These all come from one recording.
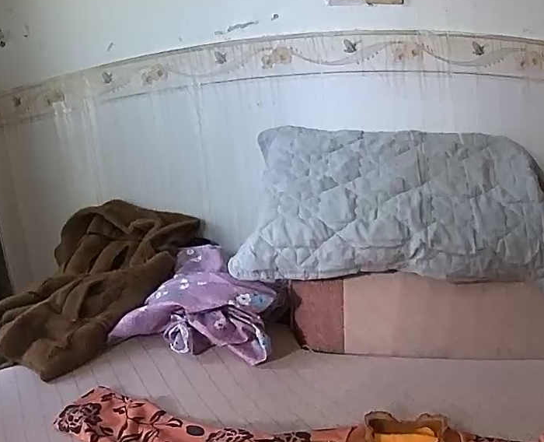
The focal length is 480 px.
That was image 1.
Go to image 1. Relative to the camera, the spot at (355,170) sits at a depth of 90.2 cm.
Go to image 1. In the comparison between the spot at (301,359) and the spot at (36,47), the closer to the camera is the spot at (301,359).
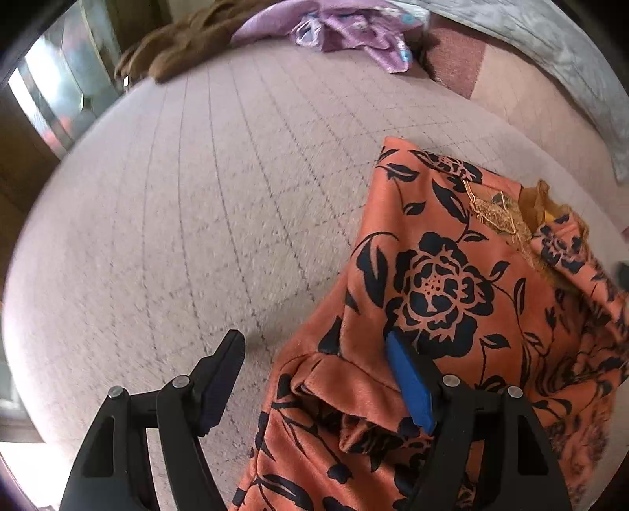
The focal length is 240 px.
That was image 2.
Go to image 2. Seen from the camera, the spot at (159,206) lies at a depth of 15.1 cm.
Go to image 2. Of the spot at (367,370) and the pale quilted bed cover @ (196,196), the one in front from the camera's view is the spot at (367,370).
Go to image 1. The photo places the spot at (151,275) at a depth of 93.1 cm.
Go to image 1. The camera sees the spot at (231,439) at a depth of 55.4 cm.
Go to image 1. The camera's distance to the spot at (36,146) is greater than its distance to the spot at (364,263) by 41.2 cm.
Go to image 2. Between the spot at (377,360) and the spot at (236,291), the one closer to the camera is the spot at (377,360).
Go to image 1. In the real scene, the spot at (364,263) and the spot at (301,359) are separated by 19.9 cm, point to point.
